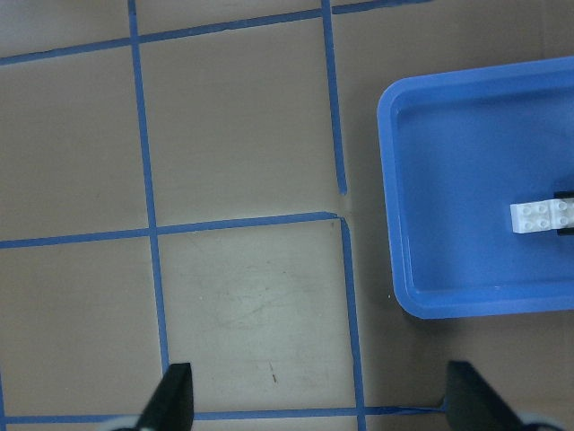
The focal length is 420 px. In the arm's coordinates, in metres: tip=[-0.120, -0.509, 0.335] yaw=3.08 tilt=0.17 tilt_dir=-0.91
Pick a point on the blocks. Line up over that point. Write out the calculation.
Blocks: pixel (540, 216)
Where the gripper would land: (334, 267)
Error right in the image: about 0.224 m
Error up in the image: about 0.055 m
Image right, in the arm's axes = (cos(yaw), sin(yaw)) = (cos(3.08), sin(3.08)) = (-0.998, 0.062)
Image up, in the arm's axes = (-sin(yaw), cos(yaw)) = (-0.062, -0.998)
Move = error right * image right + error up * image up = 0.224 * (-0.998, 0.062) + 0.055 * (-0.062, -0.998) = (-0.227, -0.041) m
Target = tip + move = (-0.120, -0.509) + (-0.227, -0.041) = (-0.347, -0.550) m
Distance to move = sqrt((-0.227)^2 + (-0.041)^2) = 0.231 m
Lined up to begin with (within 0.02 m)? 0.231 >= 0.02, so no
